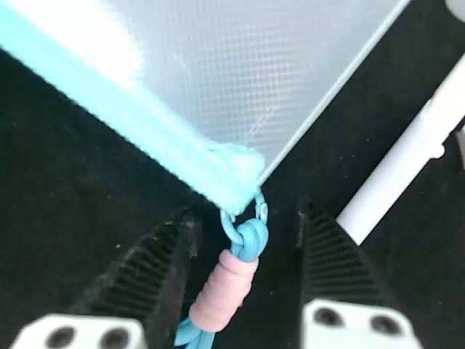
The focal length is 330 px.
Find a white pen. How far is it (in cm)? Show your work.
Location: (407, 174)
Edges: (398, 139), (427, 161)
Apparent size = √((427 - 398)² + (161 - 139)²) = 36 px
Physical size ≈ 1.2 cm
Depth = focal length × physical size / apparent size = 330 × 1.2 / 36 = 11.0 cm
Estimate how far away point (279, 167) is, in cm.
12.5
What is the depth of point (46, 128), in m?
0.113
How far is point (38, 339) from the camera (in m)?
0.070
